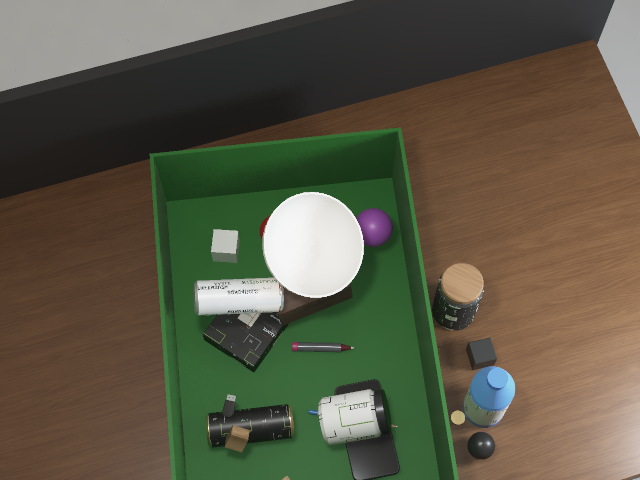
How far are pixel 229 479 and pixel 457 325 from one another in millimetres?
435

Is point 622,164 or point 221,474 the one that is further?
point 622,164

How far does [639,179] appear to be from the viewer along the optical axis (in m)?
2.021

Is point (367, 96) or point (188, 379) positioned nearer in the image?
point (188, 379)

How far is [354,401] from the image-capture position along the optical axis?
1779 millimetres

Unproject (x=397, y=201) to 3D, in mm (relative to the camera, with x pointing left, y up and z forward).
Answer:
(-130, 65, 1977)

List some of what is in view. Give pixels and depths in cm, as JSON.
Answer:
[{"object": "jar", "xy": [458, 296], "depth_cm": 179.4}, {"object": "bowl", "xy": [313, 245], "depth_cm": 184.0}]

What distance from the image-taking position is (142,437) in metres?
1.845

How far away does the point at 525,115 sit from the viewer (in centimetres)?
207.0

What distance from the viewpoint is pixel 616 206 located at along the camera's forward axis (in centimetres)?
200.1

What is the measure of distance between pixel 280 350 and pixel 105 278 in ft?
1.044

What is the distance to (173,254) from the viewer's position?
1964 millimetres

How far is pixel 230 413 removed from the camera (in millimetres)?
1796

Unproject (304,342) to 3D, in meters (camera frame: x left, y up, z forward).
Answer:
(0.025, -0.165, 1.890)

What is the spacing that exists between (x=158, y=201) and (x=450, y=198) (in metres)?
0.503

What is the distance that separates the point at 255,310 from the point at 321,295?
0.104m

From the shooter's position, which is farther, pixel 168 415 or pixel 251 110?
pixel 251 110

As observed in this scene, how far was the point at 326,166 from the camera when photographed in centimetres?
195.1
